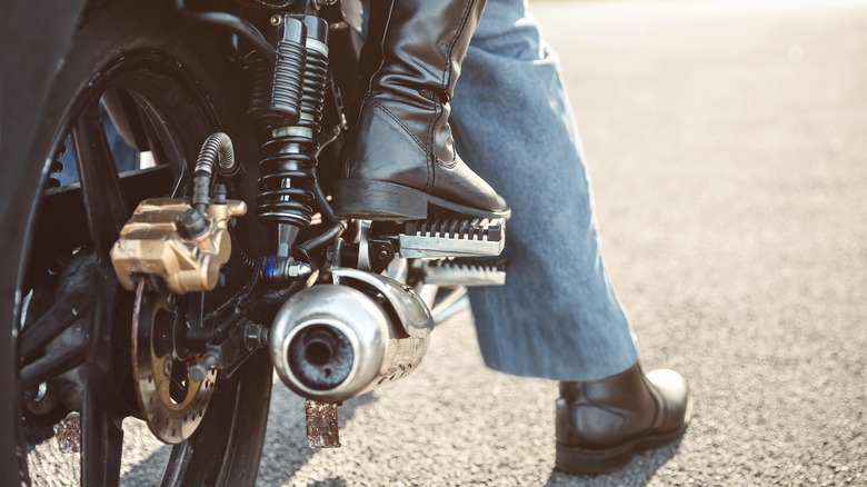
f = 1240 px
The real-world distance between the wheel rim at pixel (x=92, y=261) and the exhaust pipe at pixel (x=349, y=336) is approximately 31 centimetres.
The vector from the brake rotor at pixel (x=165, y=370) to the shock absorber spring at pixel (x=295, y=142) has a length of 32 centimetres.
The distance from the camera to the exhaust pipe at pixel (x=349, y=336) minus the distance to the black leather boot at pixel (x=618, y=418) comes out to -57 centimetres.
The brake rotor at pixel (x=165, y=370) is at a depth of 141 centimetres.
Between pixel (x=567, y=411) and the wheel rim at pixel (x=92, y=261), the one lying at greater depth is pixel (x=567, y=411).
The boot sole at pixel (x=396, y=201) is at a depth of 153 centimetres.
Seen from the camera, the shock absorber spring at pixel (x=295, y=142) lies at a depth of 151 centimetres.
